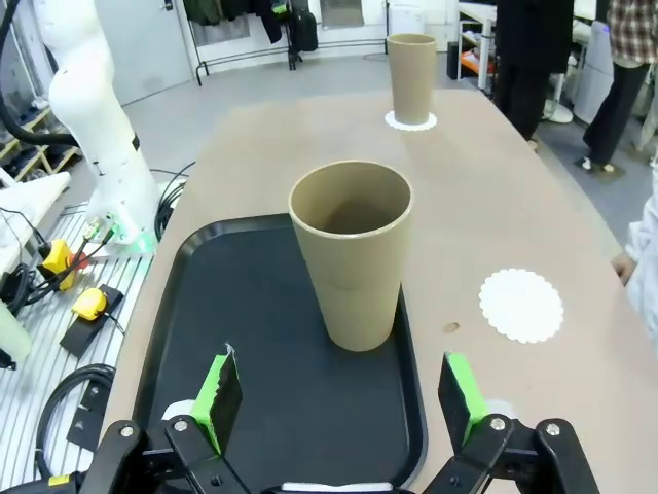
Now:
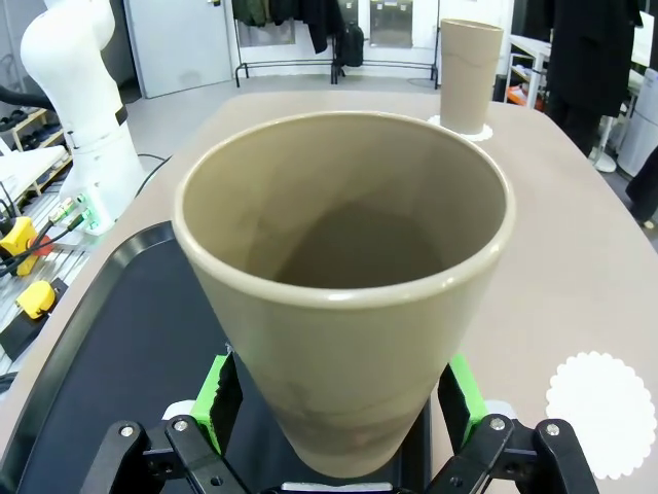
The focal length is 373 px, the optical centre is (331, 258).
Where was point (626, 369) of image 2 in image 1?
[537, 278]
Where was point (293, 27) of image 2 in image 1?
[246, 21]
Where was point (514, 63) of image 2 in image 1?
[464, 29]
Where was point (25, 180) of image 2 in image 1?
[42, 207]
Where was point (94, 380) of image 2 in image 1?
[190, 334]
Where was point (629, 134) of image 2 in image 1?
[582, 85]
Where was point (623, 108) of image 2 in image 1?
[573, 61]
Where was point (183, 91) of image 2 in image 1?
[147, 97]
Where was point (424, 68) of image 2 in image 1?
[377, 44]
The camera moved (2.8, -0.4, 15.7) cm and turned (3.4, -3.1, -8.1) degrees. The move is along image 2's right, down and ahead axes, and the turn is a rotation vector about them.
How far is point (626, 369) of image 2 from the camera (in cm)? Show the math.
Same point in image 1: (537, 278)
Lens distortion: too large to triangulate
Depth ≈ 20.5 cm
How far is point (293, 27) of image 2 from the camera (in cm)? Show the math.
Same point in image 1: (246, 21)
Lens distortion: too large to triangulate
Depth ≈ 323.7 cm
